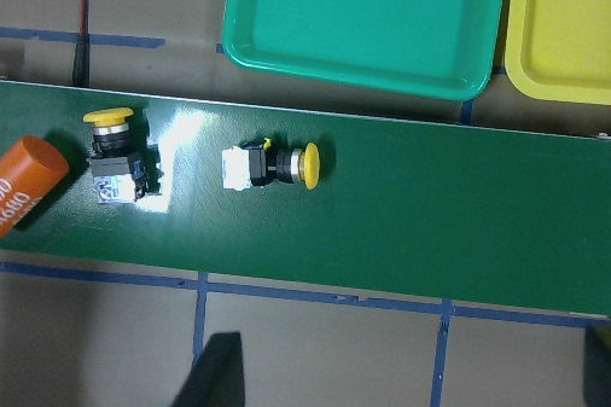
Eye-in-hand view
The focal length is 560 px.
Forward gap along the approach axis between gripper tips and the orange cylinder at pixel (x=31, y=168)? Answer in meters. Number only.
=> 0.303
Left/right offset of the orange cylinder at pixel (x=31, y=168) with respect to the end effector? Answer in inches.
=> 11.4 left
